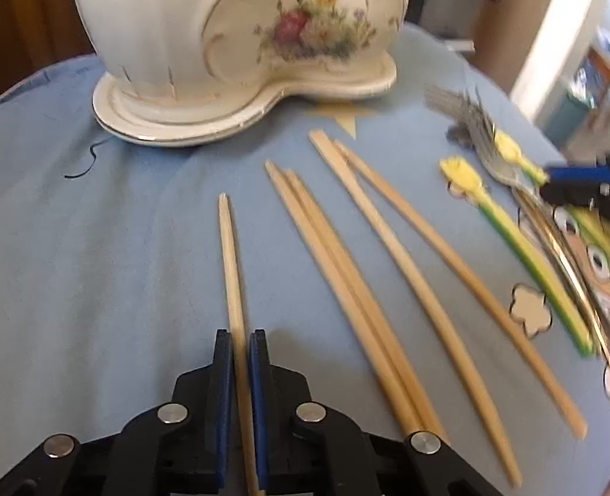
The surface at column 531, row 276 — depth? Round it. Roughly 7 inches
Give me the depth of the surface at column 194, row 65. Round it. Roughly 5 inches
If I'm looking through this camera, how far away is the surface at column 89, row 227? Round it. Roughly 5 inches
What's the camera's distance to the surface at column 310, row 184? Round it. Roughly 7 inches
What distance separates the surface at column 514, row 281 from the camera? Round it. Roughly 6 inches
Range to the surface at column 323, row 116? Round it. Roughly 8 inches
